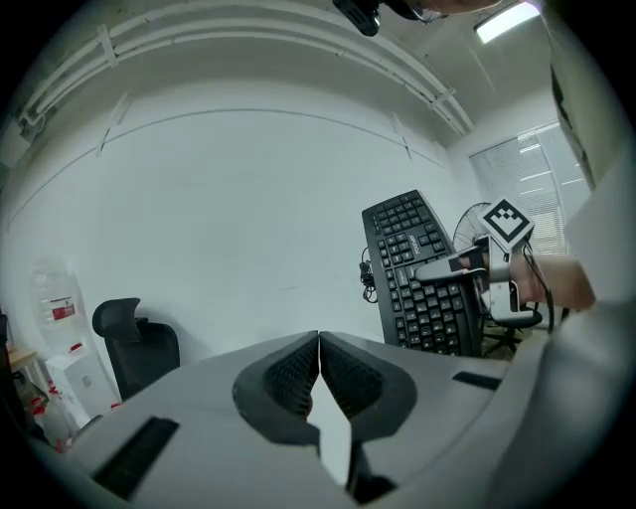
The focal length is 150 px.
Estimate the real-world distance between the spot at pixel (412,239) and the keyboard at (418,263).
(A) 0.3 inches
(B) 0.6 inches
(C) 1.9 inches
(D) 1.1 inches
-> C
Estimate the real-world distance between the spot at pixel (179,248) and the spot at pixel (189,346).
(A) 5.1 inches
(B) 7.8 inches
(C) 11.8 inches
(D) 17.9 inches
-> D
Estimate the real-world distance between the spot at pixel (218,137) and the spot at pixel (234,195).
(A) 14.1 inches
(B) 22.3 inches
-> A
Estimate the real-world distance between the spot at pixel (255,209) and the spot at pixel (433,200).
(A) 7.7 inches
(B) 30.0 inches
(C) 15.2 inches
(D) 59.2 inches
-> D
Depth-wise, the spot at pixel (433,200) or the keyboard at (418,263): which comes first?
(A) the spot at pixel (433,200)
(B) the keyboard at (418,263)
-> B
From this vantage point, how far off is the spot at pixel (189,346)?
(A) 9.4 inches
(B) 13.6 inches
(C) 28.5 inches
(D) 19.7 inches
-> D
Could you estimate how far the spot at pixel (179,248) is from the camera?
(A) 20.4 inches
(B) 10.5 inches
-> A
